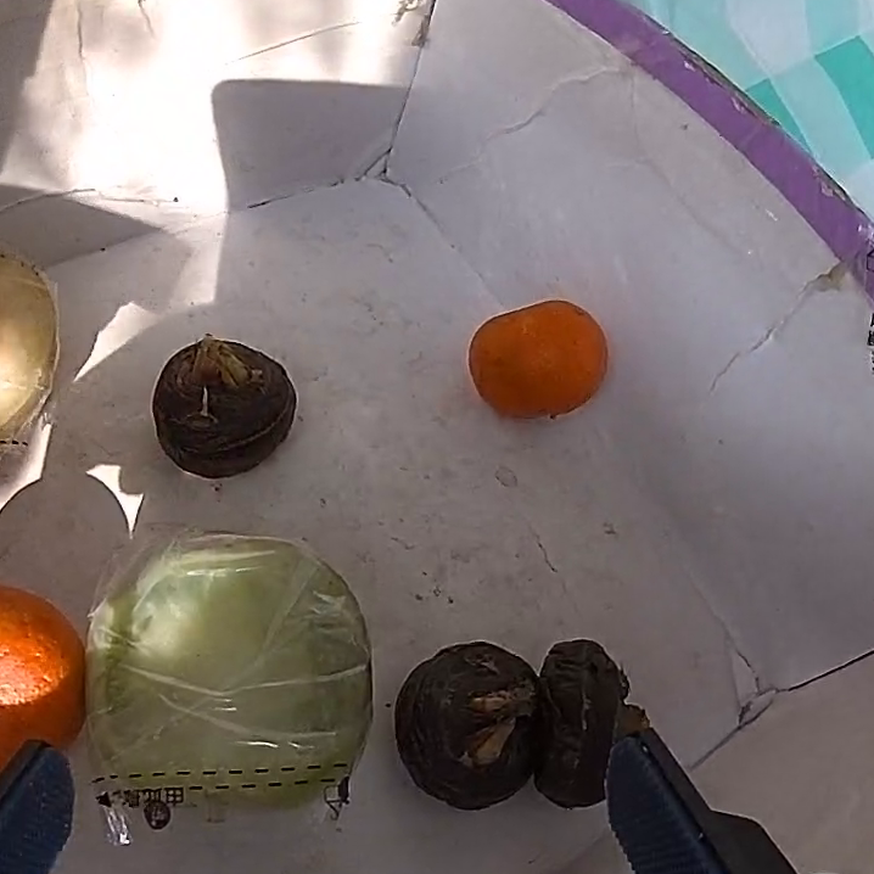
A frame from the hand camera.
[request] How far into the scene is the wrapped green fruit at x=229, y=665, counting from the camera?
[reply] Its depth is about 0.152 metres.
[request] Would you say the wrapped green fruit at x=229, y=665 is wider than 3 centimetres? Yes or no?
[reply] Yes.
